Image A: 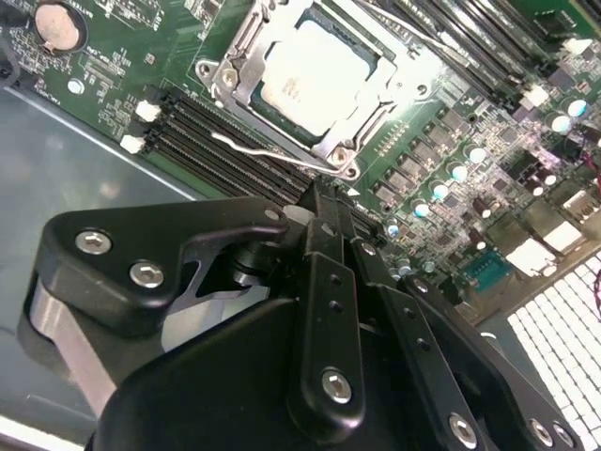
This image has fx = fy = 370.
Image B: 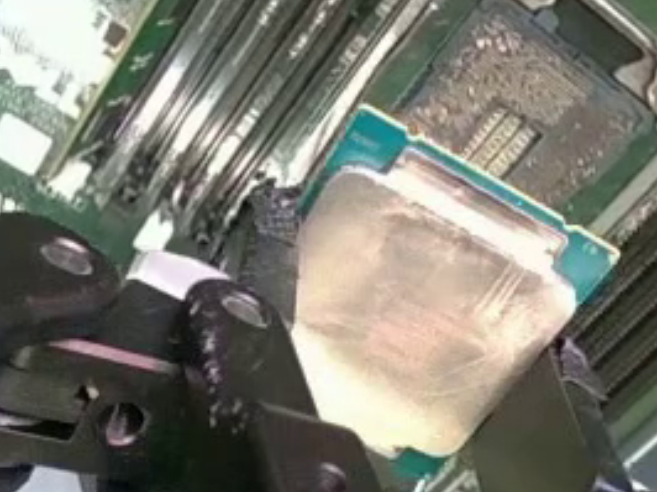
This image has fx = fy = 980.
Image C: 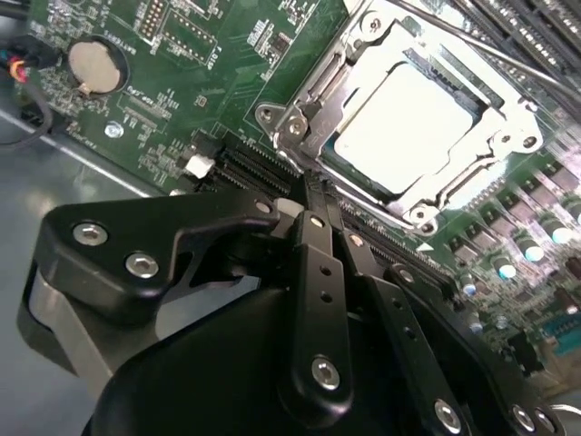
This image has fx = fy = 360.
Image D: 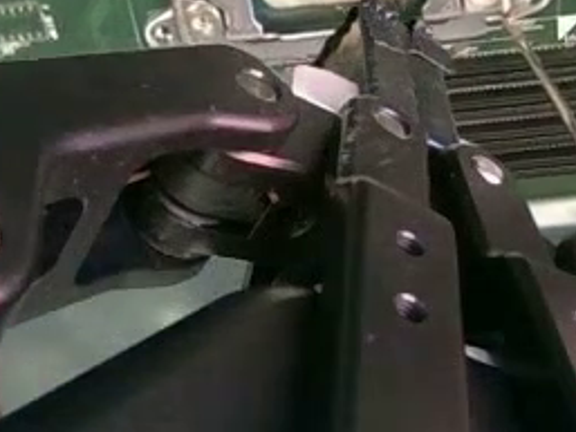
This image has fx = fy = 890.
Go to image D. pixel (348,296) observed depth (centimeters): 8
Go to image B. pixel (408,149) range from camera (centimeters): 14
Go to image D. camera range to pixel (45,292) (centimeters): 9
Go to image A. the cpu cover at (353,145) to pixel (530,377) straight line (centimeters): 15
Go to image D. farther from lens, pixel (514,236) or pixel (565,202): pixel (565,202)
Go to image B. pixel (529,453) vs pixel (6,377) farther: pixel (529,453)
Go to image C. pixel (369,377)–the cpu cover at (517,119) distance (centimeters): 12
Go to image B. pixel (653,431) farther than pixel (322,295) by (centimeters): 13
